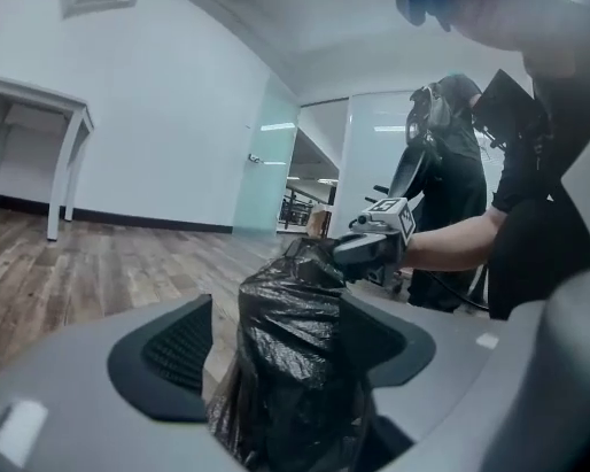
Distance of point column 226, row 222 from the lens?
81.4 in.
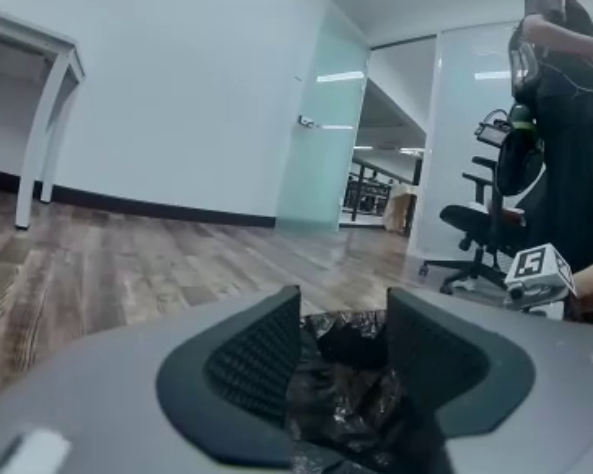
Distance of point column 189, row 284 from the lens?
35.0 in.
